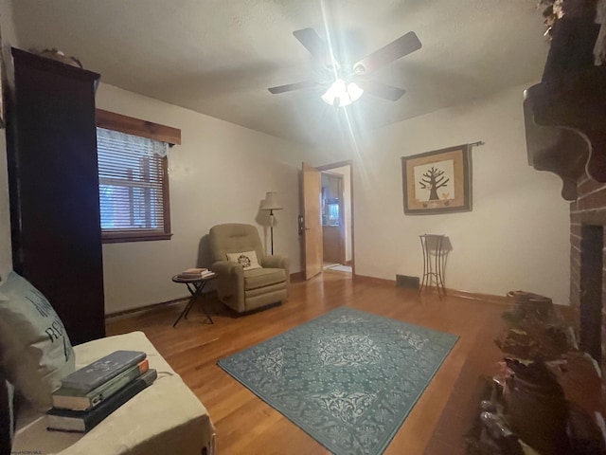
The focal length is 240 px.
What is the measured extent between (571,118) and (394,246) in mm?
3146

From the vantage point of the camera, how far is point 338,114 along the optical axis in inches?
132

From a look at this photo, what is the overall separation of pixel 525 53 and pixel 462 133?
1.02 m

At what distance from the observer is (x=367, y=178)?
13.3ft

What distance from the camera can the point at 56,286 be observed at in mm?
1391

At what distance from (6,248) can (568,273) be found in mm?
4391

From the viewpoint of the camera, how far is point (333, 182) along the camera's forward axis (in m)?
6.16

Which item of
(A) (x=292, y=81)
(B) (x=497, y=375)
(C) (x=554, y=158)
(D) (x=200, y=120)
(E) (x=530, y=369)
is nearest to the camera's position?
(E) (x=530, y=369)

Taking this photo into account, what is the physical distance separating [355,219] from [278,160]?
170 centimetres

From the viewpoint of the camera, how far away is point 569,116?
756 mm

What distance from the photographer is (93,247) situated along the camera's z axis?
149 centimetres

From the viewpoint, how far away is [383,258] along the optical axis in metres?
3.88

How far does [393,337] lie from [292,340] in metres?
0.88

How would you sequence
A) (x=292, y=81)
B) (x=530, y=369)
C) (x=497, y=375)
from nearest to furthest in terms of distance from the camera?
(x=530, y=369), (x=497, y=375), (x=292, y=81)

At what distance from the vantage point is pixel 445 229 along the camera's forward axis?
3.29 metres

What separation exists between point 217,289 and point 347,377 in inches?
78.2

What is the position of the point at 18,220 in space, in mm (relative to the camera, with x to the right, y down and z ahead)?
(-1551, -39, 1312)

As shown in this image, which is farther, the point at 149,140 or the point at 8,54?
the point at 149,140

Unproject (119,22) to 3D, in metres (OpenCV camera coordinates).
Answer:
(-1.34, -1.50, 1.76)

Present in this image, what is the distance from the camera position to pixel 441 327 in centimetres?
227

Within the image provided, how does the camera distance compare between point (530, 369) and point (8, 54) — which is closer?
point (530, 369)

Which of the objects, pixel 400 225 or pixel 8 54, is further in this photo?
pixel 400 225

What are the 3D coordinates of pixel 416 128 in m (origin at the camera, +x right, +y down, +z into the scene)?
(1.65, -1.44, 3.50)
